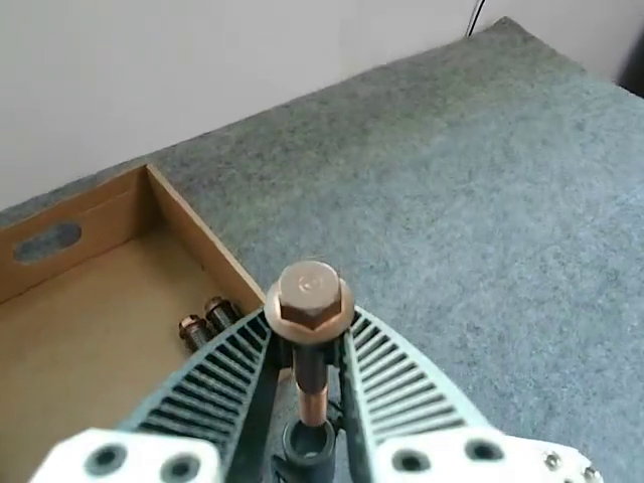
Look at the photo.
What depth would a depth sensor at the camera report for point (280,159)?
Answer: In this image, the depth of point (280,159) is roughly 17.8 in.
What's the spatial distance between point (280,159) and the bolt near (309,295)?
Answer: The distance of point (280,159) from the bolt near (309,295) is about 14.4 in.
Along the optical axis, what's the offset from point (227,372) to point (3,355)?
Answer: The depth gap between point (227,372) and the farther point (3,355) is 8.6 in.
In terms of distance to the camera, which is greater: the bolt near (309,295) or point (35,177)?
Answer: Between the bolt near (309,295) and point (35,177), the greater distance from the camera belongs to point (35,177).
